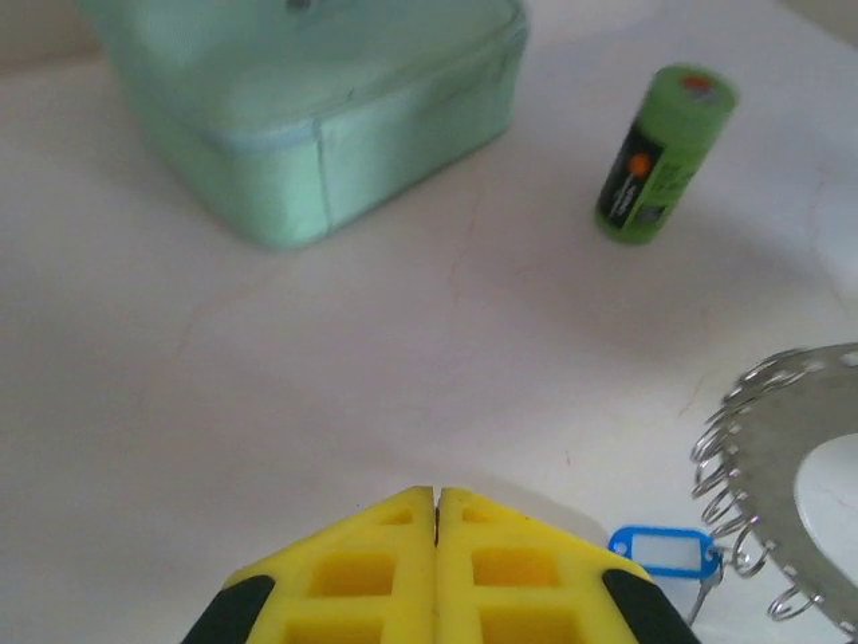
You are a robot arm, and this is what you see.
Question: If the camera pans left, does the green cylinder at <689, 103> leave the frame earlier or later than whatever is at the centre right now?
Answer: earlier

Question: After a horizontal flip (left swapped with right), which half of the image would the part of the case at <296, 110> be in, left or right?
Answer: right

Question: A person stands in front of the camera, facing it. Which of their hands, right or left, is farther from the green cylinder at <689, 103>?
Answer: right

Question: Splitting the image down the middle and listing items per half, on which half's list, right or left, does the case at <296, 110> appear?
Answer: left

